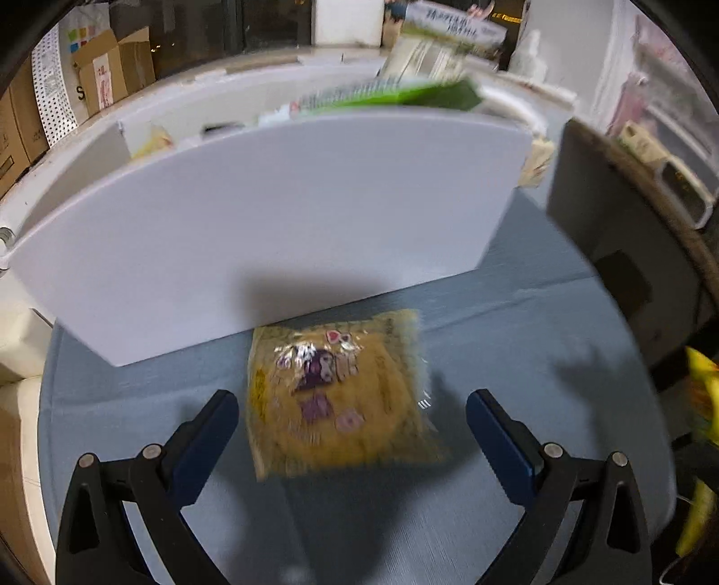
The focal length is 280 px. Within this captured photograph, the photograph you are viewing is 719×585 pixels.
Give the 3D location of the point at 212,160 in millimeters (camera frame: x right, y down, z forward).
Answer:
(-46, -49, 72)

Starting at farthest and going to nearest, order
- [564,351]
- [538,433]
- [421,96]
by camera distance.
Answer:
1. [564,351]
2. [538,433]
3. [421,96]

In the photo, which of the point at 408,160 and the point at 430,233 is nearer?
the point at 408,160

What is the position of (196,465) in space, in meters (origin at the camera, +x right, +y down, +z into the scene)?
(-0.050, 0.049, 0.068)

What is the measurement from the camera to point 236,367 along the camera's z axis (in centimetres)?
14.9

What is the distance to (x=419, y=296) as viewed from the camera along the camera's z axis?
18.3 centimetres

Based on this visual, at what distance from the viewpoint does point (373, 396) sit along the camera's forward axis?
0.128m

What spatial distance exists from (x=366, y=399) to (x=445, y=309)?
0.087 metres

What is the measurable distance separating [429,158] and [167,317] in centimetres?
14.9

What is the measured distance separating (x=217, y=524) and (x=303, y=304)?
5.37 inches

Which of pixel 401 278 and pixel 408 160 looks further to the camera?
pixel 401 278

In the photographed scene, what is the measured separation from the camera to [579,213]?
58.6 cm

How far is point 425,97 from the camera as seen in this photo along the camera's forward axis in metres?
0.089

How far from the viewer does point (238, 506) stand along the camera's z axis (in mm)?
107

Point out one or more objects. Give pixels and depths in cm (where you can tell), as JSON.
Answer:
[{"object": "white box", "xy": [279, 215], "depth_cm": 10.1}, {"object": "dark wooden shelf", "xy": [629, 215]}, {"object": "round golden cracker", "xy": [337, 396], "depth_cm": 12.7}]

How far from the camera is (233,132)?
68mm

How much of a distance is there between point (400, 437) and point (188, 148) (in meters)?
0.144

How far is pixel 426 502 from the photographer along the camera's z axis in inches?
4.48
